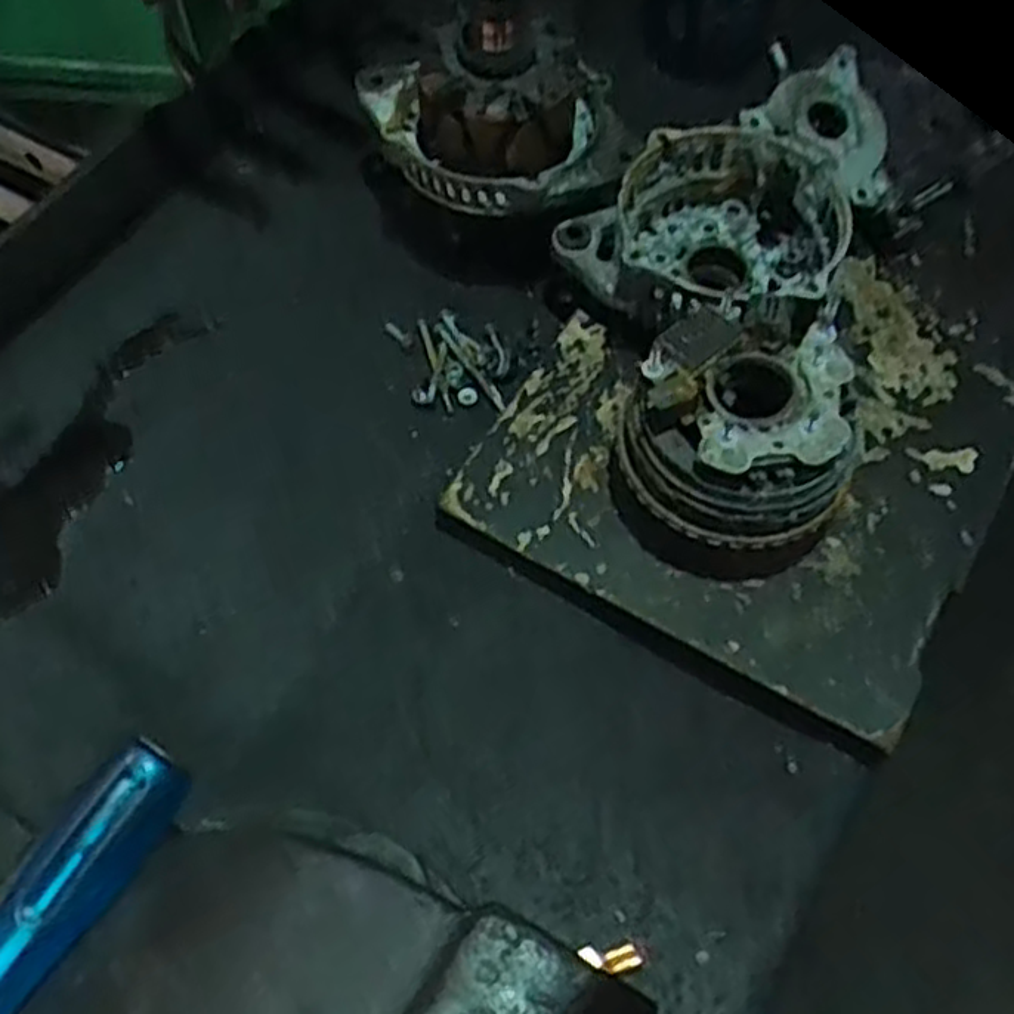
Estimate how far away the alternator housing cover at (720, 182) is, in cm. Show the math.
Edge pixels: (559, 264), (886, 120)
Physical size ~ 21.6 cm
Size in pixels = sqrt((886 - 559)**2 + (264 - 120)**2) = 357 px
Focal length ~ 1010 px
Depth = focal length * physical size / size in pixels = 1010 * 21.6 / 357 = 61.1 cm
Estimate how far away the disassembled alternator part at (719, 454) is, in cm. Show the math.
Edge pixels: (730, 295), (730, 579)
Physical size ~ 14.9 cm
Size in pixels = 579 - 295 = 284 px
Depth = focal length * physical size / size in pixels = 1010 * 14.9 / 284 = 53.0 cm
